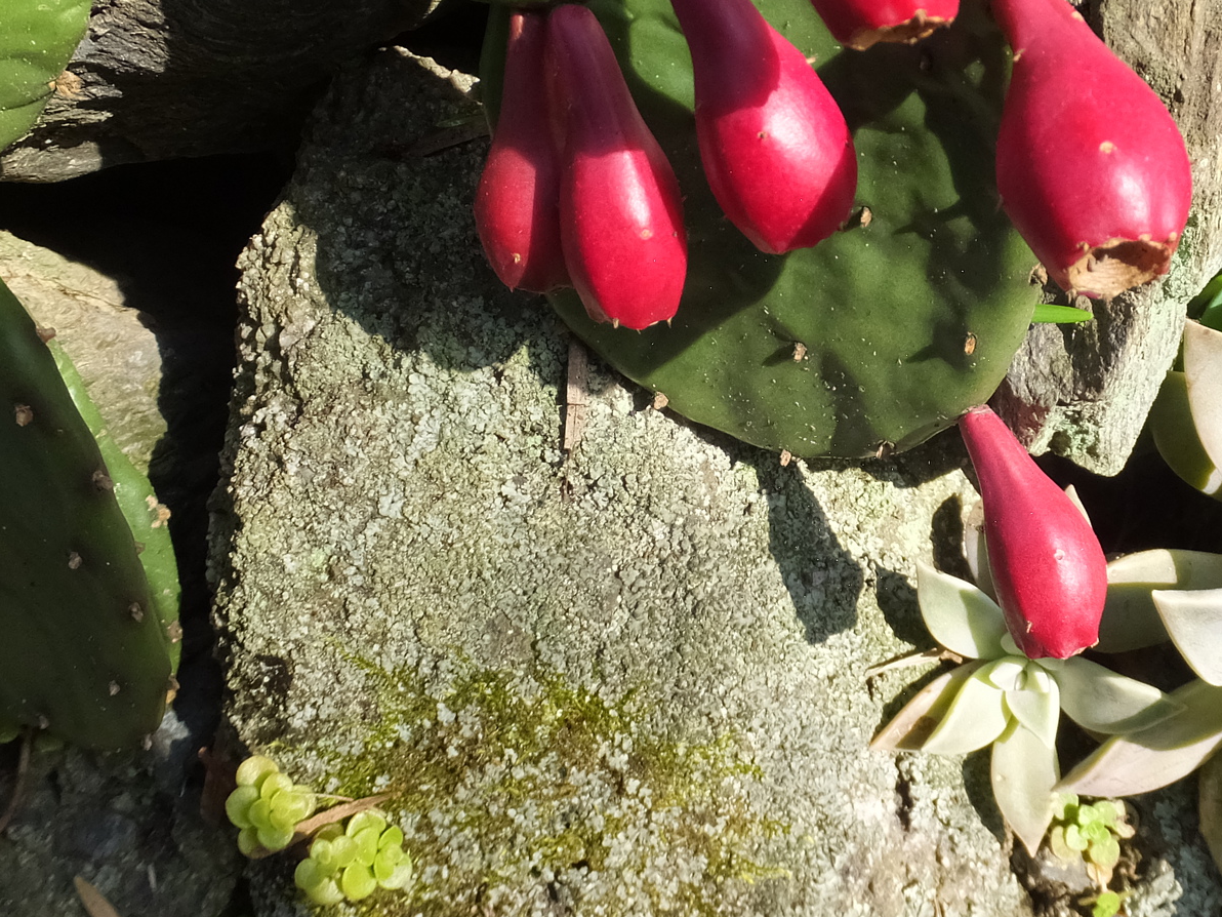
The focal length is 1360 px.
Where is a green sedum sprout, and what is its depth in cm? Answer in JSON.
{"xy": [355, 861], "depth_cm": 23.5}
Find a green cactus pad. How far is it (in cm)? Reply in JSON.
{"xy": [860, 285], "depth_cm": 22.0}
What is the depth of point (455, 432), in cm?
25.4
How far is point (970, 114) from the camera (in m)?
0.198
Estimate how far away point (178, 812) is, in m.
0.263
